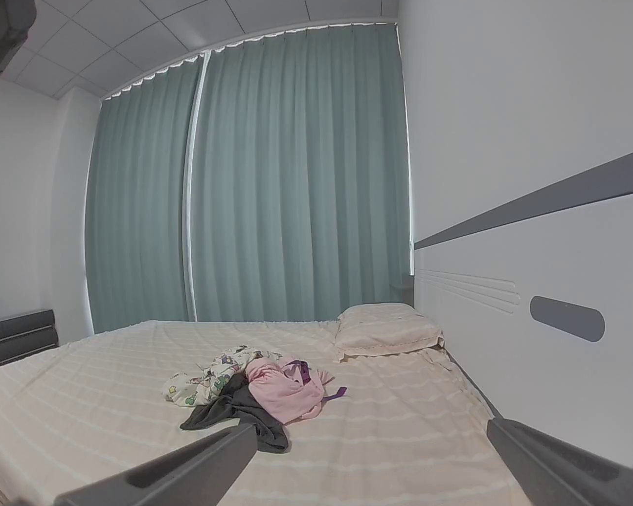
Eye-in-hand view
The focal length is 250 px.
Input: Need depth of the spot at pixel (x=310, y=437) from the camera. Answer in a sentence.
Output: The camera is 43.1 centimetres from the spot at pixel (x=310, y=437).
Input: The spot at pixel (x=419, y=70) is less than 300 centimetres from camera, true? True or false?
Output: True
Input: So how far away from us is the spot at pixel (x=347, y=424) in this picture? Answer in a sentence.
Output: The depth is 46.4 centimetres.
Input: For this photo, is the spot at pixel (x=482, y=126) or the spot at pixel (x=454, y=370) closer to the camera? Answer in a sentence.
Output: The closer one is the spot at pixel (x=482, y=126).
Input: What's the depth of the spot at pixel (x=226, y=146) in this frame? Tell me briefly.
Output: Approximately 209.9 centimetres.
